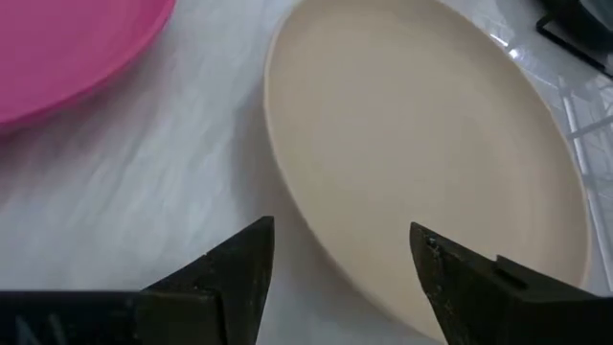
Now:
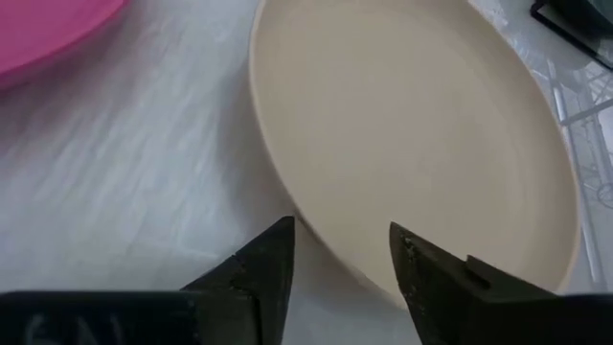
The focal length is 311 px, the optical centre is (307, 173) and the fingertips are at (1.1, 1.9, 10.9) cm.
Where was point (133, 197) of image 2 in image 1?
[154, 213]
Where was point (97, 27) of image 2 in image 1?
[128, 61]
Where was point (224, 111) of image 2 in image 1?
[240, 135]
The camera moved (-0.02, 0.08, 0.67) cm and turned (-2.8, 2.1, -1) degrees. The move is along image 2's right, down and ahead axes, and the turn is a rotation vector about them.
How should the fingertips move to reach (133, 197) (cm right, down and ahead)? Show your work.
Match in image 1: (154, 213)
Lens distortion: small
Corrected for the turn = (154, 213) rotated by (2.8, -2.1, 1) degrees = (140, 195)
Disparity in x = 140 - 133 = 7 px, too small to triangulate
Depth by eye: about 11.1 cm
Right of the camera = (x - centre x) * depth / focal length = (133 - 307) * 11.1 / 311 = -6.2 cm
Down from the camera = (y - centre y) * depth / focal length = (197 - 173) * 11.1 / 311 = 0.9 cm
Offset = (right, down, depth) - fingertips = (-6.2, 0.9, 11.1) - (1.1, 1.9, 10.9) = (-7.3, -1.0, 0.2) cm
Would the fingertips close on that exact spot? no
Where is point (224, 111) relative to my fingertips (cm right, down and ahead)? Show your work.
Match in image 1: (240, 135)
Lens distortion: small
Corrected for the turn = (240, 135) rotated by (2.8, -2.1, 1) degrees = (228, 118)
Disparity in y = 118 - 111 = 7 px, too small to triangulate
Depth by eye: about 13.7 cm
Right of the camera = (x - centre x) * depth / focal length = (224 - 307) * 13.7 / 311 = -3.7 cm
Down from the camera = (y - centre y) * depth / focal length = (111 - 173) * 13.7 / 311 = -2.7 cm
Offset = (right, down, depth) - fingertips = (-3.7, -2.7, 13.7) - (1.1, 1.9, 10.9) = (-4.8, -4.6, 2.8) cm
Would the fingertips close on that exact spot? no
